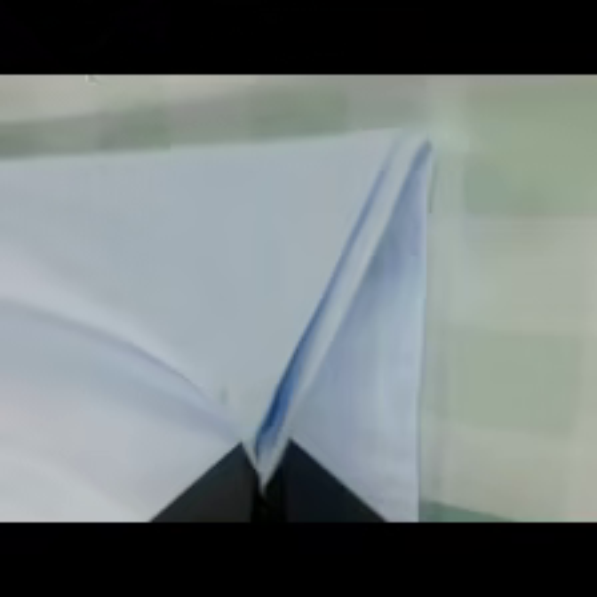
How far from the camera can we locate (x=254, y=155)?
0.773 feet

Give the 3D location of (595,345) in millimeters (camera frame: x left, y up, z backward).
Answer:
(-108, -4, -197)

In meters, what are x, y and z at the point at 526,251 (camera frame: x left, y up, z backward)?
(-0.086, 0.026, -0.198)

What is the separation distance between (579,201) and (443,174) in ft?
0.14

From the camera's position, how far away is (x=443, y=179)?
0.663 ft

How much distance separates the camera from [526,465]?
227 millimetres

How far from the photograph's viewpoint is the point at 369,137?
8.27 inches

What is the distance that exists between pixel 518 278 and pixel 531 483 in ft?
0.27

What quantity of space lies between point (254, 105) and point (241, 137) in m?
0.01

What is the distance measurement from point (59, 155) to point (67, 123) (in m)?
0.02

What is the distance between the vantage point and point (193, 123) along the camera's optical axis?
244 millimetres

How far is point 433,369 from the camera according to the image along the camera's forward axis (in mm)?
233

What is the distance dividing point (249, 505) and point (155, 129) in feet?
0.55

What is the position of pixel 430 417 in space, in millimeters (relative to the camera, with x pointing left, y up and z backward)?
(-68, -34, -242)

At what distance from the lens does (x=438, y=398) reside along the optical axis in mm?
237

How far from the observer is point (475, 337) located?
0.22 metres

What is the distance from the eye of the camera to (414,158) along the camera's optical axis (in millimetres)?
204

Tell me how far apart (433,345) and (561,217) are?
0.06 metres
